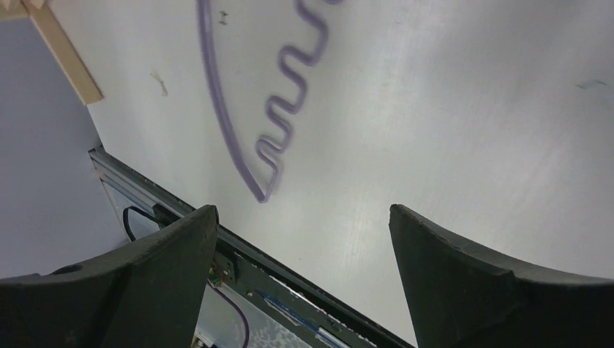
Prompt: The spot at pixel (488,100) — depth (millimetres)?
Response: 182 millimetres

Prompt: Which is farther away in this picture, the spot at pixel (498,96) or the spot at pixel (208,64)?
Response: The spot at pixel (208,64)

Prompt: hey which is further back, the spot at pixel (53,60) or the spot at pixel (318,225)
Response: The spot at pixel (53,60)

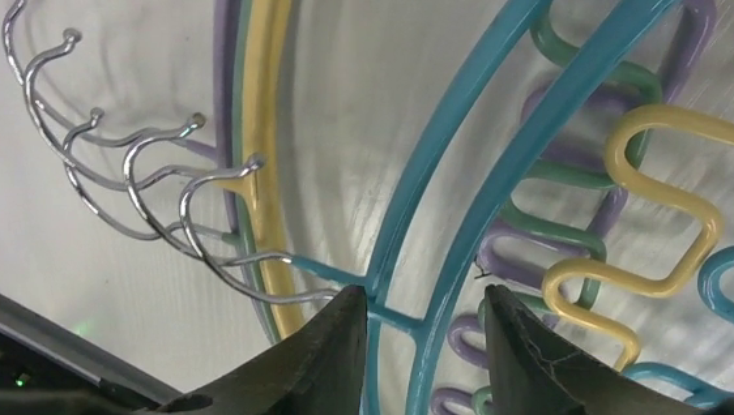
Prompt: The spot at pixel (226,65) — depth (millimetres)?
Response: 177 millimetres

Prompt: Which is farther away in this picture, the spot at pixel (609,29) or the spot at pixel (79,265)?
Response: The spot at pixel (79,265)

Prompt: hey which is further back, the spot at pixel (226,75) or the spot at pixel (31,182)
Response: The spot at pixel (31,182)

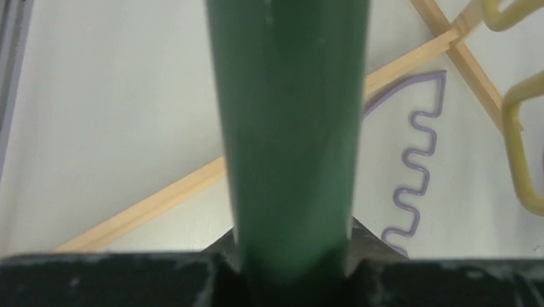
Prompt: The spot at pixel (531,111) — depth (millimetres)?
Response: 451 millimetres

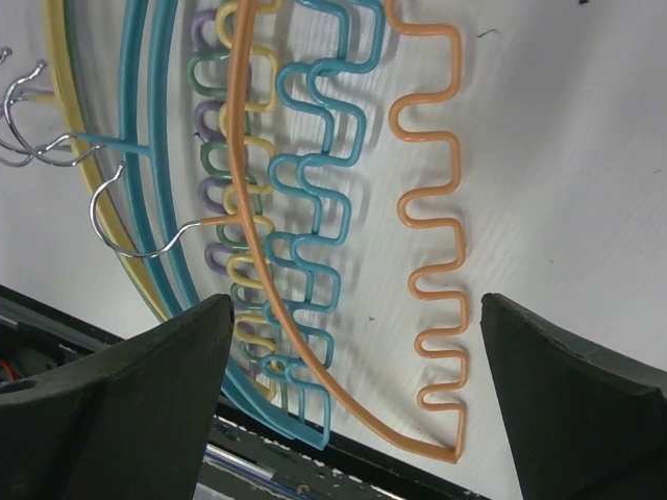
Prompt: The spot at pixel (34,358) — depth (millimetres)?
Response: 447 millimetres

